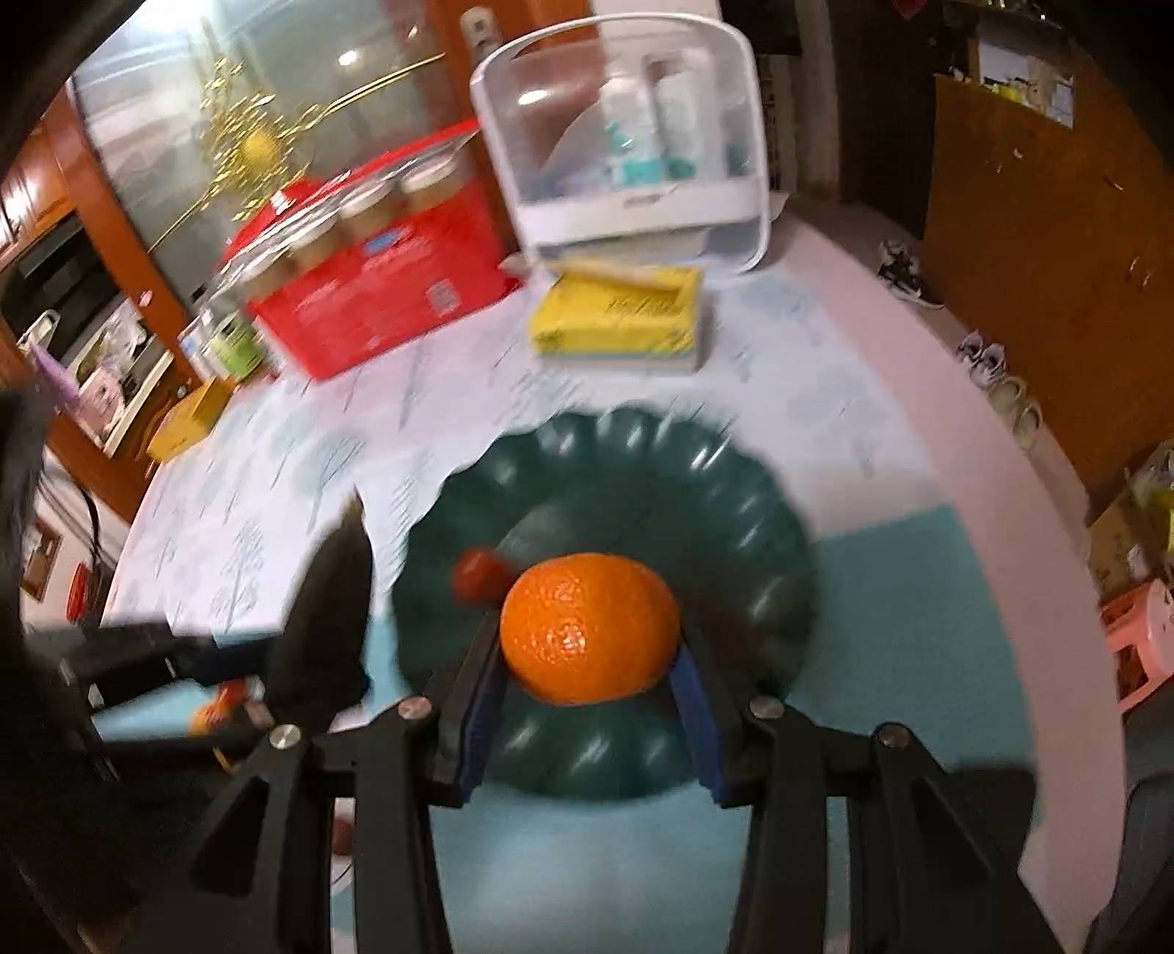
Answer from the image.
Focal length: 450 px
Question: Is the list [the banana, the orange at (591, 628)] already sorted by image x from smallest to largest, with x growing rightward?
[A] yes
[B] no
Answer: [A] yes

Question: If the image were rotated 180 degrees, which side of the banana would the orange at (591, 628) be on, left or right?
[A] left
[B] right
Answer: [A] left

